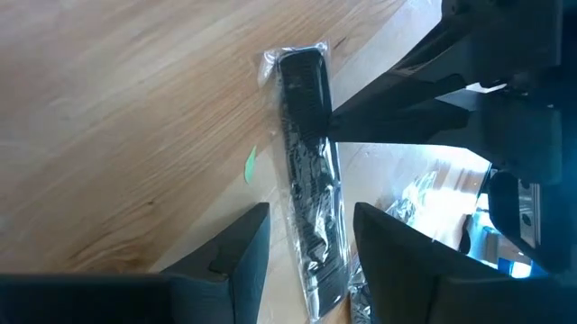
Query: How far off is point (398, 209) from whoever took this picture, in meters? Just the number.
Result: 0.209
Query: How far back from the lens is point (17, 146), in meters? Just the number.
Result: 0.055
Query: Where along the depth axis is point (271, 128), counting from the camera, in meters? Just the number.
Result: 0.102
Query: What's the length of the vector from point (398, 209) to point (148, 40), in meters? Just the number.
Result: 0.189
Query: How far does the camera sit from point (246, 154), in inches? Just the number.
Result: 3.7
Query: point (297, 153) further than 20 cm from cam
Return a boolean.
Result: False
